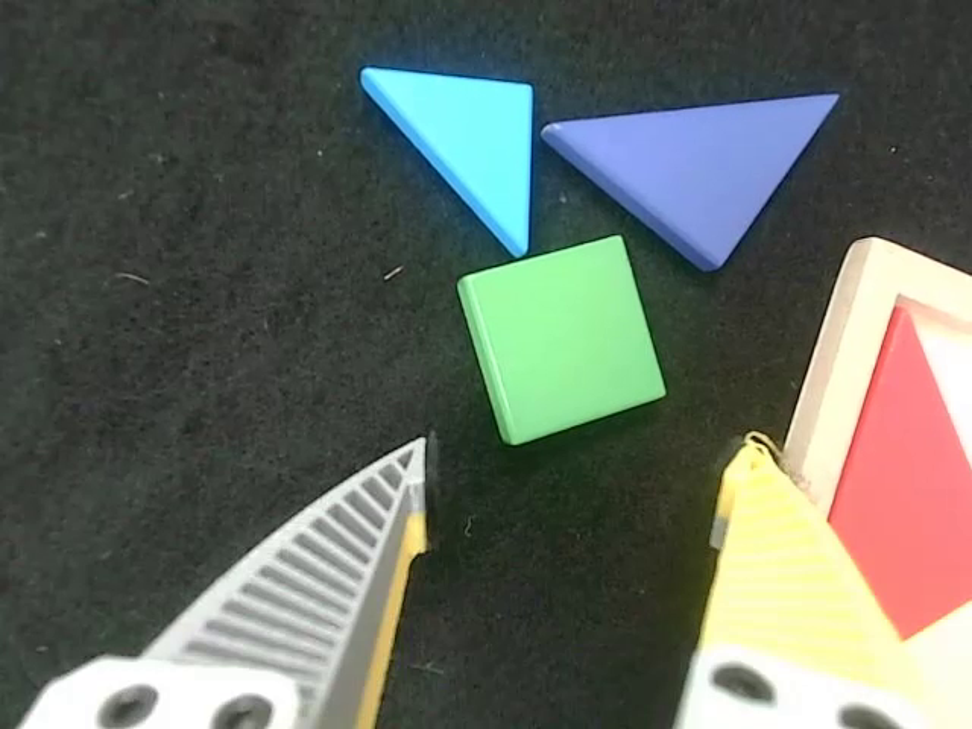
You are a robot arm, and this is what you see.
Query: I want to know how far the dark blue triangle at pixel (691, 160) is from the camera.
(A) 14 cm (B) 7 cm (C) 31 cm
Result: (A)
Query: I want to know how far the light blue triangle at pixel (470, 135) is from the camera.
(A) 21 cm (B) 14 cm
Result: (B)
Query: I want to know how far the green square is from the camera.
(A) 14 cm (B) 9 cm
Result: (A)
Query: Would a ruler show the green square as wider than 5 cm?
(A) No (B) Yes
Result: (A)
